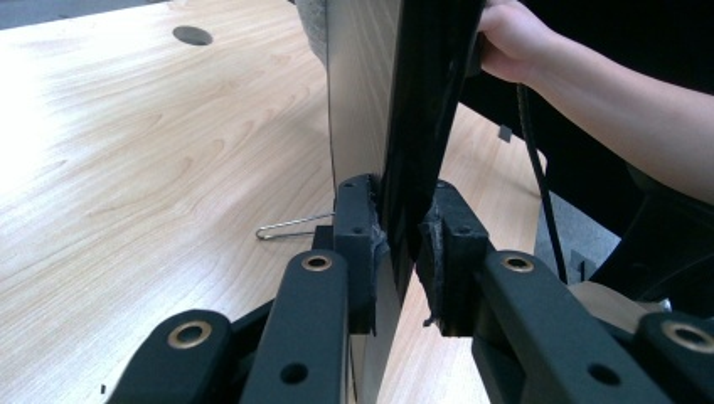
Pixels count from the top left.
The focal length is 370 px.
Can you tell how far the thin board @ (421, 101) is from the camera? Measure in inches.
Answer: 3.0 in
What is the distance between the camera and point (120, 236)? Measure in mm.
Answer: 272 mm
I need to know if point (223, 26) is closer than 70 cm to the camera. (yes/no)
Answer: yes
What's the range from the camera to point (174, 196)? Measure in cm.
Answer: 31.1 cm
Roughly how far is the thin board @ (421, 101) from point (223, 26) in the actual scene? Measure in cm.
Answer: 54.8 cm
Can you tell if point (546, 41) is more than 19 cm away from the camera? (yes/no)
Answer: yes
